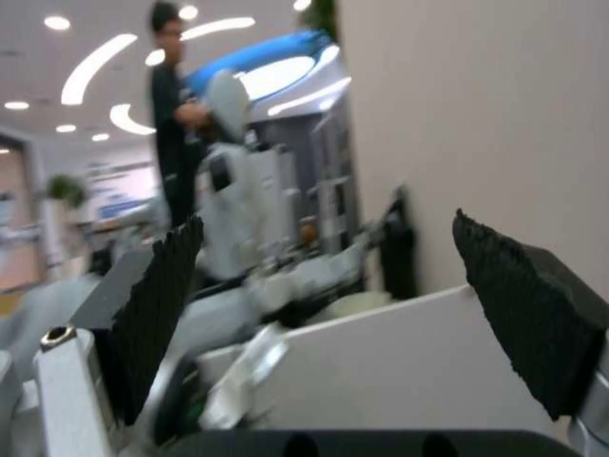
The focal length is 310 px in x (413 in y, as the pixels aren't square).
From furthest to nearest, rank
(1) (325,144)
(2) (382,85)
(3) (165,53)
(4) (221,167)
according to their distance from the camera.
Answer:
(1) (325,144)
(3) (165,53)
(2) (382,85)
(4) (221,167)

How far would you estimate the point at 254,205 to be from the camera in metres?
1.136

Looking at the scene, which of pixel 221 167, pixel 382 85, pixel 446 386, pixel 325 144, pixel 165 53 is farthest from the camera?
pixel 325 144

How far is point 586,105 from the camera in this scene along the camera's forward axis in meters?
0.587

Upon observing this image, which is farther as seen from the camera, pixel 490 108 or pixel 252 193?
pixel 252 193

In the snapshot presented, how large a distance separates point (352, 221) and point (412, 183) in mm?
959

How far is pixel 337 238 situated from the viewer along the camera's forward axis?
2.195 metres

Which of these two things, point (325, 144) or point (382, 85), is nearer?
point (382, 85)

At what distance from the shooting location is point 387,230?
1.308 meters

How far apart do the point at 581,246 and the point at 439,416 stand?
40.4cm

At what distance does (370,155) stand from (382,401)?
3.674 feet

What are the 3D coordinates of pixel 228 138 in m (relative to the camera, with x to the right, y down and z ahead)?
(-0.295, -0.248, 1.145)

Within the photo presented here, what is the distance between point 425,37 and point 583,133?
57.1cm

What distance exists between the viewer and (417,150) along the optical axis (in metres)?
1.184

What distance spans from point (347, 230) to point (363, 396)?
1.545 m

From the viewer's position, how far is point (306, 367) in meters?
0.669

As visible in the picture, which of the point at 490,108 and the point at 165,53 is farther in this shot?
the point at 165,53

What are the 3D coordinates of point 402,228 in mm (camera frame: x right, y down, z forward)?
(397, 2, 1284)

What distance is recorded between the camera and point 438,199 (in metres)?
1.099

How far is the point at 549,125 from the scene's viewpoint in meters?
0.663

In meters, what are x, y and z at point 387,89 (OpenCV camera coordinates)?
(0.351, -0.455, 1.353)

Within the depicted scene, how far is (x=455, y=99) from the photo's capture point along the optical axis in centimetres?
93.8

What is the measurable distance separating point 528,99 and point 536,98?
0.019 meters
